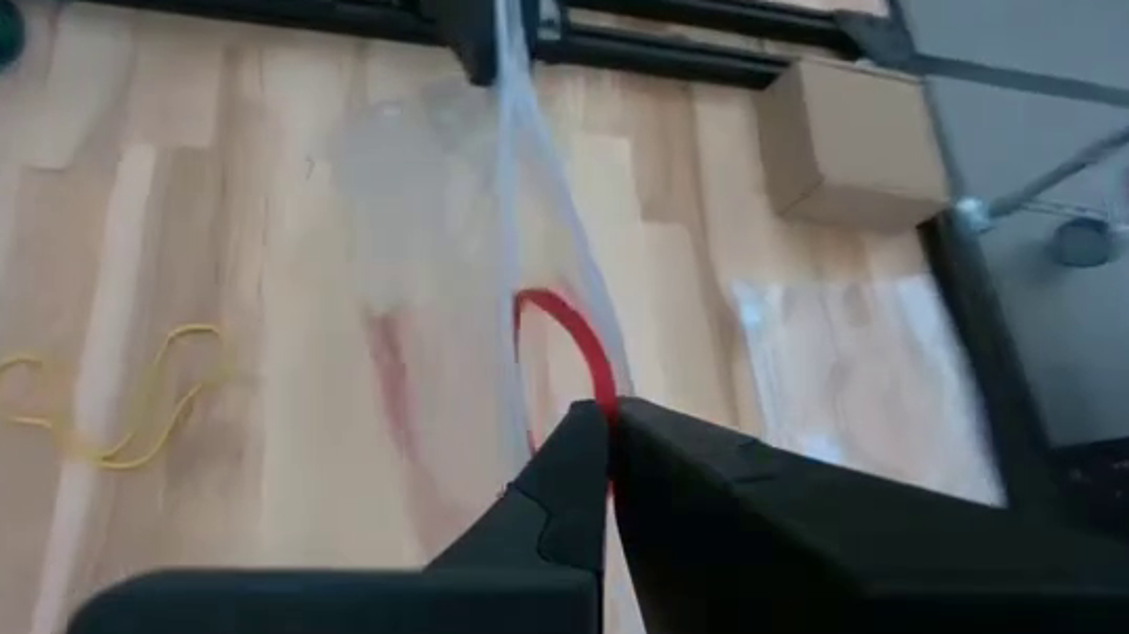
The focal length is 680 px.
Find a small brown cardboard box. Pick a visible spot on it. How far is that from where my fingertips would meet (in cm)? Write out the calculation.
Where the fingertips would meet: pixel (606, 423), depth ≈ 10.9 cm
Small brown cardboard box: pixel (853, 158), depth ≈ 45.0 cm
Forward = object depth - fingertip depth = 45.0 - 10.9 = 34.1 cm
Right of the fingertips ≈ 19.8 cm
Down from the fingertips ≈ -11.8 cm
Total distance = sqrt(forward^2 + right^2 + down^2) = sqrt(34.1^2 + 19.8^2 + (-11.8)^2) = 41.2 cm
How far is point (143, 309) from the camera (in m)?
0.346
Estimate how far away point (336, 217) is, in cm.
39.2
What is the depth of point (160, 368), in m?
0.337
